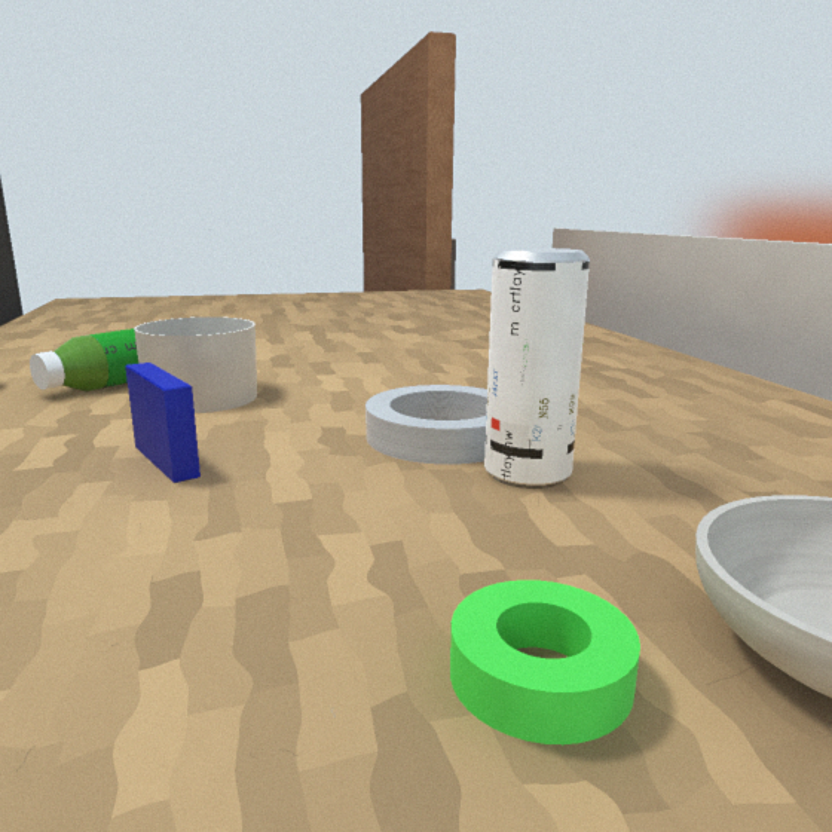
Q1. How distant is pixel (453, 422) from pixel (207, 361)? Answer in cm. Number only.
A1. 21

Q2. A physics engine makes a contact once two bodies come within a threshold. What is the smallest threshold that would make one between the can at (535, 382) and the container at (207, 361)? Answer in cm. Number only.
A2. 23

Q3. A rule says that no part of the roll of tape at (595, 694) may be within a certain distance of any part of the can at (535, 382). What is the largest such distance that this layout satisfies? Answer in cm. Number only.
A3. 13

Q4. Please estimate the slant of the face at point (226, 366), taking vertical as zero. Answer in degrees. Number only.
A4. 2

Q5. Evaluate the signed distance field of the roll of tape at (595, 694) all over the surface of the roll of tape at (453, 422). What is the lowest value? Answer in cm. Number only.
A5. 17

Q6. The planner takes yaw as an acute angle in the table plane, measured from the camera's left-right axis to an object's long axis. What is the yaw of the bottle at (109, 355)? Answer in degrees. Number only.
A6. 55

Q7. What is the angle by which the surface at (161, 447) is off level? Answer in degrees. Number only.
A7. 90

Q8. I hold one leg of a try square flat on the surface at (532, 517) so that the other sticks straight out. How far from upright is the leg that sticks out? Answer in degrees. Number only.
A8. 0

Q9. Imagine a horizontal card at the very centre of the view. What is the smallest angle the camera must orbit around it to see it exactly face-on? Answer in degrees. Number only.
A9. 73

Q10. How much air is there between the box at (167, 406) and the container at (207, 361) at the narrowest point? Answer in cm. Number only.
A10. 7

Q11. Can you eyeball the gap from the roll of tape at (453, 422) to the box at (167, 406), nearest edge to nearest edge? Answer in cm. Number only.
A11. 11

